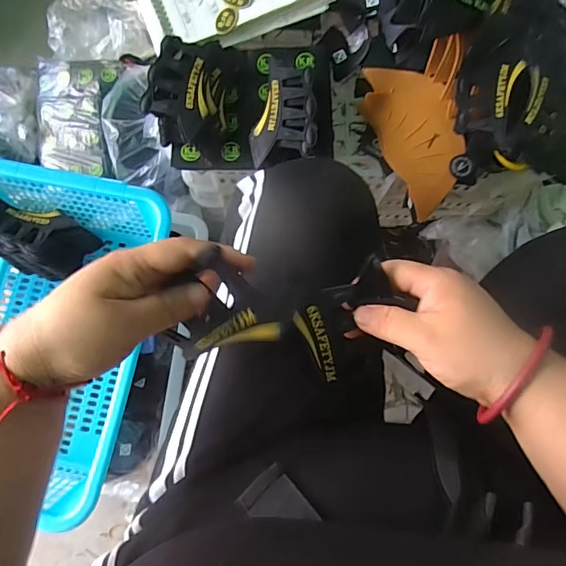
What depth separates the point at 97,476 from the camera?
18.33 inches

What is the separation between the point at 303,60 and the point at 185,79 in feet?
0.477

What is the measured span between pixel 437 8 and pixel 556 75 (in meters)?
0.169

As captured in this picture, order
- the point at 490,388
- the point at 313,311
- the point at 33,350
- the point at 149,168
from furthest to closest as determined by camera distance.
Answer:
1. the point at 149,168
2. the point at 313,311
3. the point at 490,388
4. the point at 33,350

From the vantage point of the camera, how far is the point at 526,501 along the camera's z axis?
263 mm

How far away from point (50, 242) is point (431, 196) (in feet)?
1.574

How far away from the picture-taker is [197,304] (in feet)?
0.885

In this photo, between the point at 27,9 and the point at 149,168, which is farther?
the point at 27,9

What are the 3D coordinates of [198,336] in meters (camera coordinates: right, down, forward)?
(-0.058, 0.037, 0.308)

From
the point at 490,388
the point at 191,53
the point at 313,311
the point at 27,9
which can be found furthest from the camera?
the point at 27,9

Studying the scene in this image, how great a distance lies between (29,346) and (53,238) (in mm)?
385

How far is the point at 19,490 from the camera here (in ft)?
0.856

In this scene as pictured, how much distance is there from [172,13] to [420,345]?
49.1 cm

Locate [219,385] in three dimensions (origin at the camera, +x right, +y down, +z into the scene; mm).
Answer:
(-51, 81, 356)

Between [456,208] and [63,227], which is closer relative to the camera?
[63,227]

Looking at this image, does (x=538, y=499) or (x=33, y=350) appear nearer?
(x=33, y=350)

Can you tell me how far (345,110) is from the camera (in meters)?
0.574

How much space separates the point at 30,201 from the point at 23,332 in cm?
42.6

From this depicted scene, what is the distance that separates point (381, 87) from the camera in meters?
0.548

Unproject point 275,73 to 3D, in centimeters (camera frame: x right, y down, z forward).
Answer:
(-0.9, -24.0, 51.5)

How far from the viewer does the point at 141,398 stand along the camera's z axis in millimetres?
655

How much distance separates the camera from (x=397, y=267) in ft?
0.994

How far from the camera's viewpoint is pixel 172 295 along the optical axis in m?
0.266
